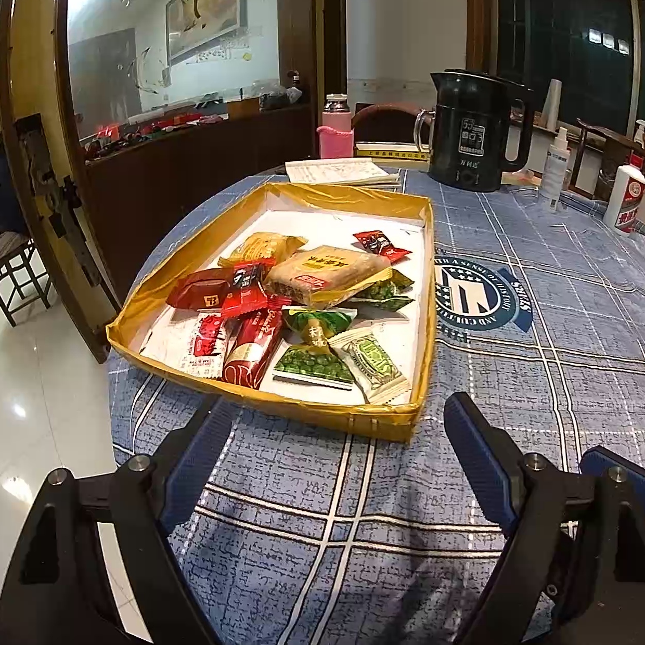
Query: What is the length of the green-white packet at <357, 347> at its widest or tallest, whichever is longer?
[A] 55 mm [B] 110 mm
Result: [A] 55 mm
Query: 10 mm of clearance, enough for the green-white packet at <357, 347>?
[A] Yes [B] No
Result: [B] No
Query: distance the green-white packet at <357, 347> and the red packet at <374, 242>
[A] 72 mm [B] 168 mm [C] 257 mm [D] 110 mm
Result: [B] 168 mm
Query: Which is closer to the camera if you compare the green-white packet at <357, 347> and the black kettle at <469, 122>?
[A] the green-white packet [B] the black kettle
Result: [A] the green-white packet
